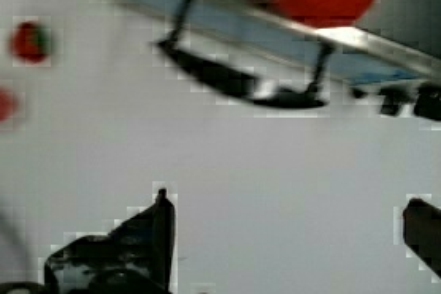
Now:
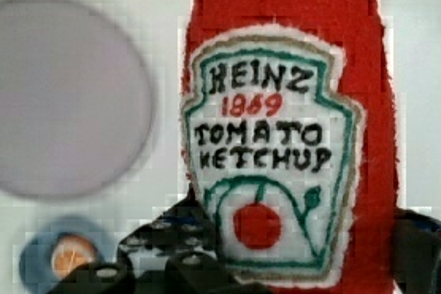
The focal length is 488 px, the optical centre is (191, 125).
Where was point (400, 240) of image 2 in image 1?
on the gripper
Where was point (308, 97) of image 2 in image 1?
out of view
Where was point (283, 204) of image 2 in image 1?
out of view
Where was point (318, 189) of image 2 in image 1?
out of view
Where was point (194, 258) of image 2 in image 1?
on the gripper
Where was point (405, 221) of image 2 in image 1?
on the gripper
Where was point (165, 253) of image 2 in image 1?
on the gripper
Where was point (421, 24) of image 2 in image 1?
out of view
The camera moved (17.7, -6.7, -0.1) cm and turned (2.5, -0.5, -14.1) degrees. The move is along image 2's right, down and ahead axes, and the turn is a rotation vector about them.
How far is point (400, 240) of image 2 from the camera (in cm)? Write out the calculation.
Same point in image 1: it moves with the camera, so can't triangulate
Estimated depth ~ 14.4 cm
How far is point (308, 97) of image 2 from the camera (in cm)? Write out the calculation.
Same point in image 1: out of view, so can't triangulate
Estimated depth ~ 13.4 cm
